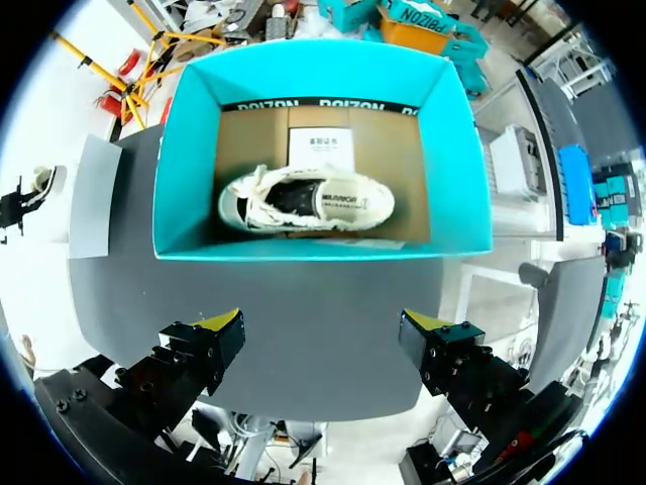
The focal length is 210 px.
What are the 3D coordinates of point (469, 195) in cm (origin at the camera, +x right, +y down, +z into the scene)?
(19.4, -5.9, 23.2)

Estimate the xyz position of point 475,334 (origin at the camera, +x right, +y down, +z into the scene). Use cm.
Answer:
(6.5, 4.1, 6.8)

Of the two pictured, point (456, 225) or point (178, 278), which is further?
point (178, 278)

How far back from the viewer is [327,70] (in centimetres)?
24.8

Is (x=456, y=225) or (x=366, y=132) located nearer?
(x=456, y=225)

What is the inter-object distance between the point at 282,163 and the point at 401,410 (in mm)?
592

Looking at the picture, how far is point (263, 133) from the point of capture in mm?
341

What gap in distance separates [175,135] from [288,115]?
20.6cm

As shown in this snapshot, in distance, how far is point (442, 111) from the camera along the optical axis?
25.7cm

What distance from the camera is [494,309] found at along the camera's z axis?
47.2 cm

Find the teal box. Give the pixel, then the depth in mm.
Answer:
(314, 71), 250 mm

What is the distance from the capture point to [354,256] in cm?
19.4

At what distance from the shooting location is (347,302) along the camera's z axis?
35.1 cm

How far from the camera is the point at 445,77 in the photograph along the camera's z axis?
8.55 inches

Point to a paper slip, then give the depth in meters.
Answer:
[321,147], 0.345 meters

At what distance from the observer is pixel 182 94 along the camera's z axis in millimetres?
202

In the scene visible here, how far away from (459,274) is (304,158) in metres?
0.399

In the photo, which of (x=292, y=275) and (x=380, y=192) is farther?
(x=292, y=275)

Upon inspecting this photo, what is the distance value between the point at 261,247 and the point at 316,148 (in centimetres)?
19.9
